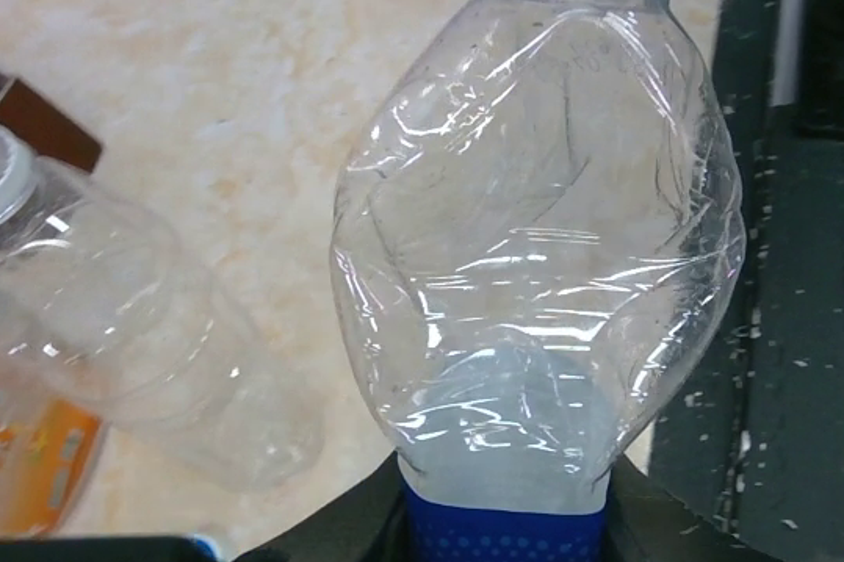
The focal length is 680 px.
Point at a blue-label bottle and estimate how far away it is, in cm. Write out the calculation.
Pixel: (539, 235)
Edges: (346, 344), (706, 344)
Span in pixels = 706 - 346 = 360 px
True span ≈ 5.1 cm
Distance = focal length × true span / span in pixels = 680 × 5.1 / 360 = 9.6 cm
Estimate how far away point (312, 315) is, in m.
0.37
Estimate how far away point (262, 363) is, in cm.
27.7
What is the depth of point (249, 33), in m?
0.48
